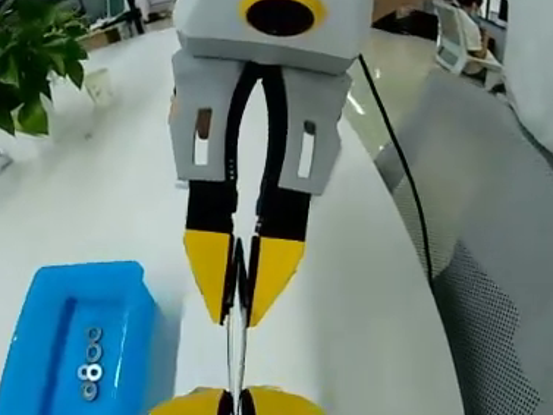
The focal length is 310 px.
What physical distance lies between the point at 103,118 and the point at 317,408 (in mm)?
673

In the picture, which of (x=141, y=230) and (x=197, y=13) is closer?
(x=197, y=13)

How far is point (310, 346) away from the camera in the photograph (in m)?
0.230

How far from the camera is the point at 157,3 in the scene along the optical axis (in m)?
4.764

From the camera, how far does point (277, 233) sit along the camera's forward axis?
0.444 ft

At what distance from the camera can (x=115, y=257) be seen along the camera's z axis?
0.301 meters

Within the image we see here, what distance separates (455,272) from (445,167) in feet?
0.379

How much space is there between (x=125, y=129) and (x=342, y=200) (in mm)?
411

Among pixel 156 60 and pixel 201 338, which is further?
pixel 156 60

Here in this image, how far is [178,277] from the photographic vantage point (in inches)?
11.07

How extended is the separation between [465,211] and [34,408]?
0.466 metres

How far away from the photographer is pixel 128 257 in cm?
30.1

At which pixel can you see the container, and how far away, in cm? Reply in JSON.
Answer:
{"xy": [53, 396], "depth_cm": 18.1}

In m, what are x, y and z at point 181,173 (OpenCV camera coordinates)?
(-0.041, -0.015, 0.130)

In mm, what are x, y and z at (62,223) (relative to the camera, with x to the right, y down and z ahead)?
(-286, 14, 344)

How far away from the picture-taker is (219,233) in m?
0.130

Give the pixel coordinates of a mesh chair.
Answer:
(521, 321)

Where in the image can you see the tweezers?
(235, 352)

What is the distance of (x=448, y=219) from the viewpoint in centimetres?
31.0

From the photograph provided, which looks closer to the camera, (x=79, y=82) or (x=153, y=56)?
(x=79, y=82)
